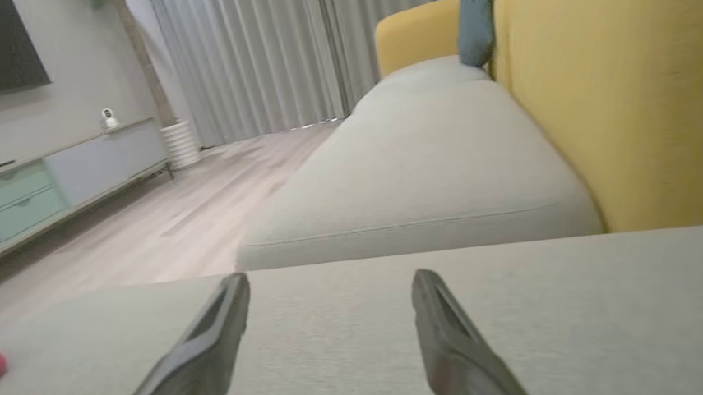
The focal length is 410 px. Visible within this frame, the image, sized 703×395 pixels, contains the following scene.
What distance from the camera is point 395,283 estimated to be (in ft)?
1.201

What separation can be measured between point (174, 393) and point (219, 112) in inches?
172.08

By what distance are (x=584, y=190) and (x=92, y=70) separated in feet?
11.495

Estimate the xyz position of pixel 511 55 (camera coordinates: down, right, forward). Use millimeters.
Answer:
(-452, 513, 1402)

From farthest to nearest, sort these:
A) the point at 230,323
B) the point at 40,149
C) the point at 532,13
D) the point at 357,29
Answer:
the point at 357,29, the point at 40,149, the point at 532,13, the point at 230,323

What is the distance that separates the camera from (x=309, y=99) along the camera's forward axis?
3.911 metres

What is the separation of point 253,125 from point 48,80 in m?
1.827

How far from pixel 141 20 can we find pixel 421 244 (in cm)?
402.5

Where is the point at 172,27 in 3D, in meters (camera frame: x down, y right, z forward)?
(-1.595, -1.690, 3.919)

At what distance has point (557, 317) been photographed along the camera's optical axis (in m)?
0.272

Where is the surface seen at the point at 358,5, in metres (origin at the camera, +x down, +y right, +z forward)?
(-1.580, 0.053, 3.588)

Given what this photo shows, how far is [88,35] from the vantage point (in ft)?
10.124

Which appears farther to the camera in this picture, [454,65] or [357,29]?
[357,29]

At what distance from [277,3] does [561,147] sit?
11.372 ft

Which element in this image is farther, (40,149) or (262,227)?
(40,149)

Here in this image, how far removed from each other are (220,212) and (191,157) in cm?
167.5

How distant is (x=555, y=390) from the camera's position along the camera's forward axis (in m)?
0.217

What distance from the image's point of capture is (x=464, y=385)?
71 mm

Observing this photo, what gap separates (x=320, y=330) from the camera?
0.316 metres

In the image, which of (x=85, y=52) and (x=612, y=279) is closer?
(x=612, y=279)

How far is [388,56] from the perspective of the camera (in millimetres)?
2844

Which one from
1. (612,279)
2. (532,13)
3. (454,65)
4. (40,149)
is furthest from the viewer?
(40,149)

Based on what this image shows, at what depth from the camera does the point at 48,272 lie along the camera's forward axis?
6.047ft
